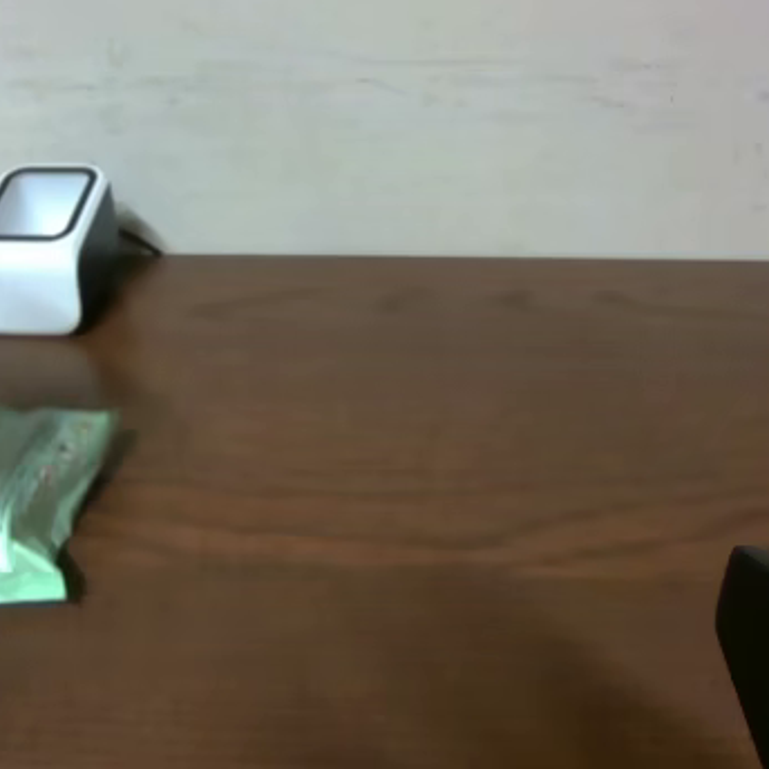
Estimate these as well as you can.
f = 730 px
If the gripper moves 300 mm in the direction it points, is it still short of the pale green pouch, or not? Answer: Nope
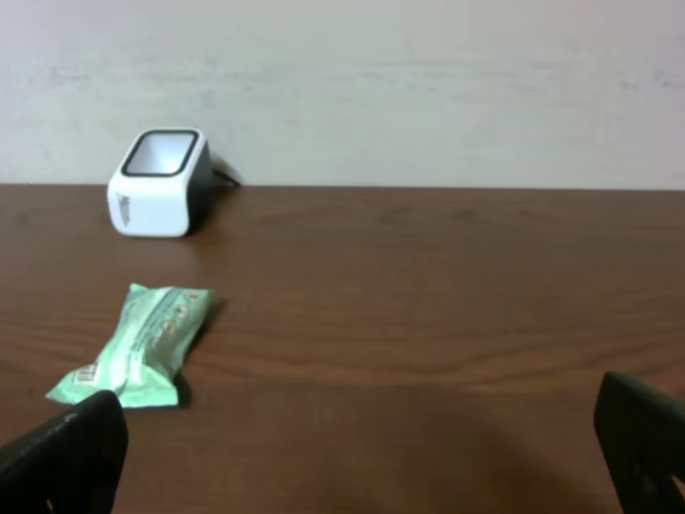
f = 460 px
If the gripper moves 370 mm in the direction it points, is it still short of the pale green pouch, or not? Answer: Nope
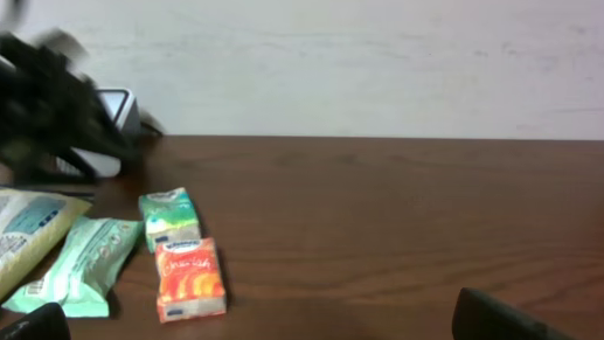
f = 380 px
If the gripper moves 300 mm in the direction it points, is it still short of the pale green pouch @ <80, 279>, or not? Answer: Nope
